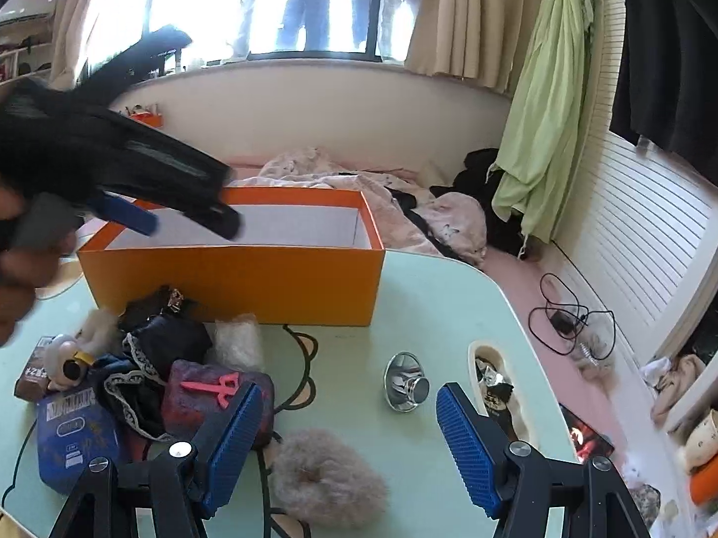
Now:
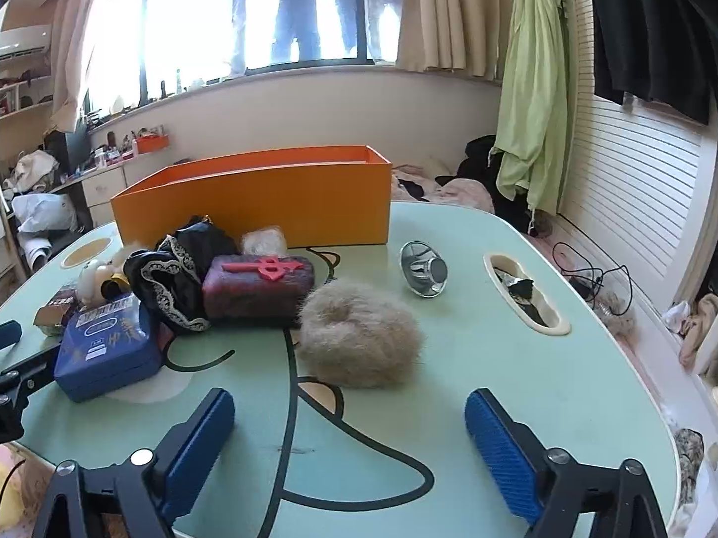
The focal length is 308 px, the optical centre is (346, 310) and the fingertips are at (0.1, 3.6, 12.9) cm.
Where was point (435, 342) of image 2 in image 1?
[402, 481]
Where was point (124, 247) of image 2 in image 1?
[94, 308]
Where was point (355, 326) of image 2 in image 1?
[325, 493]
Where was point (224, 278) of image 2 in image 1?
[183, 402]
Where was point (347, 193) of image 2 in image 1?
[330, 278]
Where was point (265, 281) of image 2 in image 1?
[224, 413]
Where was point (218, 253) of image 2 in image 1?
[181, 354]
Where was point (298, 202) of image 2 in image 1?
[276, 283]
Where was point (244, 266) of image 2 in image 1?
[202, 389]
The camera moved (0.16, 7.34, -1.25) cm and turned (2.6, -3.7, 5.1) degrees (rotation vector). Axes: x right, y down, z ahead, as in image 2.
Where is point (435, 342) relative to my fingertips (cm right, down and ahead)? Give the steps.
Match in image 1: (402, 481)
Lens distortion: too large to triangulate
Depth by eye ≈ 14.9 cm
Right of the camera = (x − centre x) × depth ÷ focal length = (435 − 346) × 14.9 ÷ 308 = 4.3 cm
Down from the camera = (y − centre y) × depth ÷ focal length = (342 − 310) × 14.9 ÷ 308 = 1.5 cm
Offset = (right, down, depth) − fingertips = (4.3, 1.5, 14.9) − (0.1, 3.6, 12.9) = (4.2, -2.1, 2.0) cm
Between the fingers? no
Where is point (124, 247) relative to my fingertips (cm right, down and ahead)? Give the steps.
Match in image 1: (94, 308)
Lens distortion: too large to triangulate
Depth by eye ≈ 19.1 cm
Right of the camera ≈ -17.4 cm
Down from the camera ≈ -4.9 cm
Offset = (right, down, depth) − fingertips = (-17.4, -4.9, 19.1) − (0.1, 3.6, 12.9) = (-17.5, -8.5, 6.2) cm
Between the fingers? no
